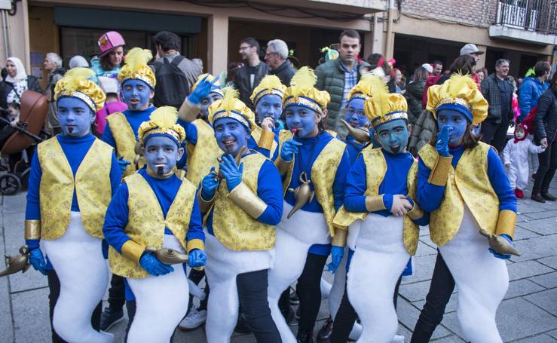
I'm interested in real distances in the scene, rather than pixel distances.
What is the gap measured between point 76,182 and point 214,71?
25.7ft

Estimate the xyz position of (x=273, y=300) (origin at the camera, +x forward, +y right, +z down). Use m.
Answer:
(2.86, -0.03, 0.77)

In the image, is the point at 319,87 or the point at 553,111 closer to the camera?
the point at 319,87

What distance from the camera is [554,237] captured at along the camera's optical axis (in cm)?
571

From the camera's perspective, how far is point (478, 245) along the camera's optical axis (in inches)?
104

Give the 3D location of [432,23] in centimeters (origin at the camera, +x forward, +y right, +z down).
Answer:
(1278, 413, -396)

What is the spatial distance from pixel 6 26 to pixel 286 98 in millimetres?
7411

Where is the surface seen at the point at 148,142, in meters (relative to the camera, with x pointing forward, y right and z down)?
(2.49, -0.68, -0.15)

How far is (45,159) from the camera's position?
8.73ft

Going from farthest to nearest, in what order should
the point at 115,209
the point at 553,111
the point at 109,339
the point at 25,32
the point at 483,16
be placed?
the point at 483,16 → the point at 25,32 → the point at 553,111 → the point at 109,339 → the point at 115,209

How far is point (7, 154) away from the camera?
6711 millimetres

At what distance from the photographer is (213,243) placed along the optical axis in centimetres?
273

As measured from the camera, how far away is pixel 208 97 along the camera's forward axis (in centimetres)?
369

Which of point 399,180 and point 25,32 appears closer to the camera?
point 399,180

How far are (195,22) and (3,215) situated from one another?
6376 mm

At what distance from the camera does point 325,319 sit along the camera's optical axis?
11.7 feet

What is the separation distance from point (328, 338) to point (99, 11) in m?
8.68

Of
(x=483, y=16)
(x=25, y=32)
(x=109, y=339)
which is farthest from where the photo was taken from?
(x=483, y=16)

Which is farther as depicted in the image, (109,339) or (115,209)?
(109,339)

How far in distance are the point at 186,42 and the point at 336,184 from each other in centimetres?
947

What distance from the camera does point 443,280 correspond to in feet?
9.07

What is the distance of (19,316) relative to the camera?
342 centimetres

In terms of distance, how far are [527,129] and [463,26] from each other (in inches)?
288
